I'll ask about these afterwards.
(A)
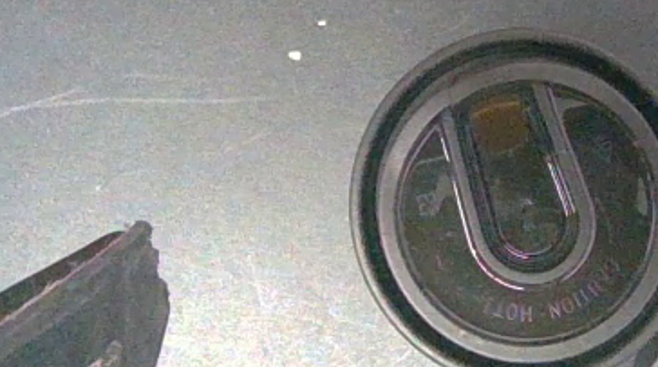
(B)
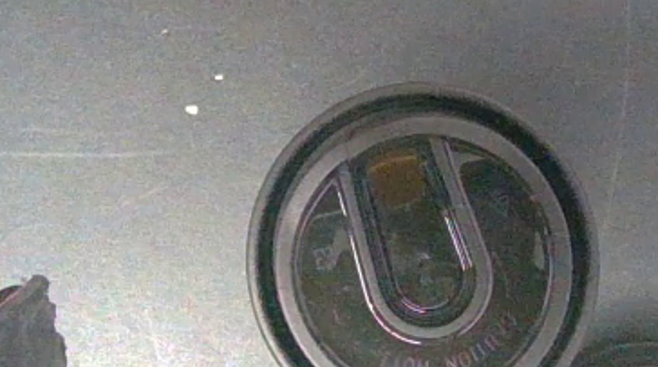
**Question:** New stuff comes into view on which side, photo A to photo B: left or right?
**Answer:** Right.

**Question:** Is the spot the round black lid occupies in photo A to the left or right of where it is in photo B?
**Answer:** Right.

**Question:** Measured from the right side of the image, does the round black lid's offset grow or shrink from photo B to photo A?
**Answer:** Shrink.

